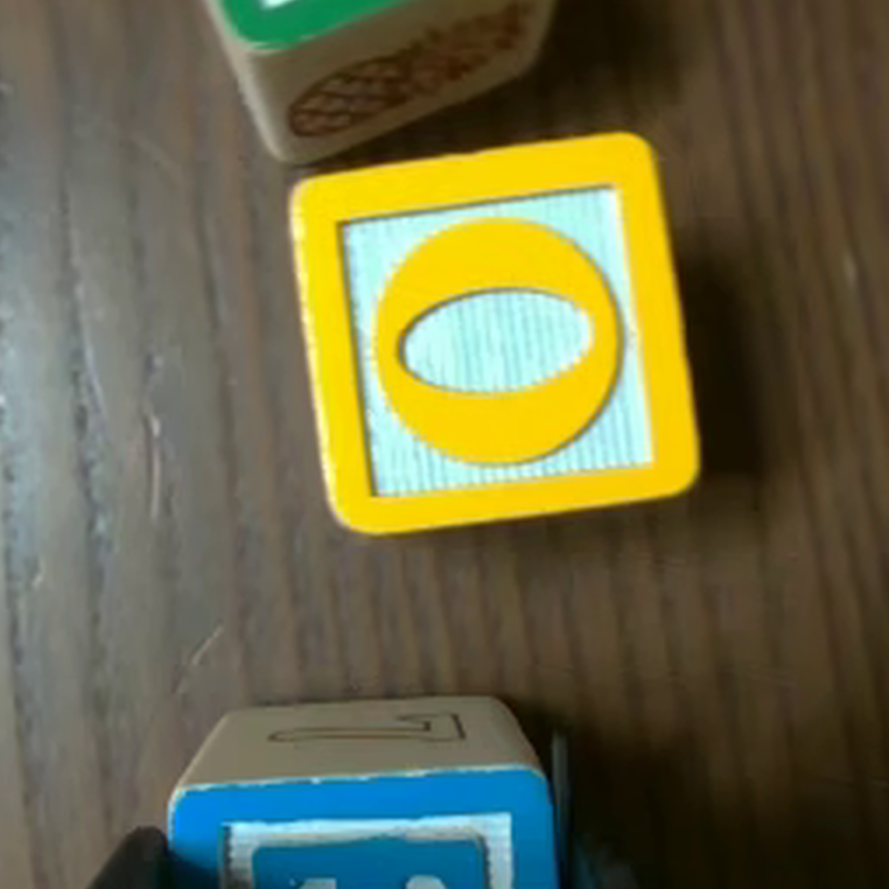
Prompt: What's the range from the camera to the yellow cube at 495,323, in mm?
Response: 91

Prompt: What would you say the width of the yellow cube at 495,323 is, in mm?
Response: 29

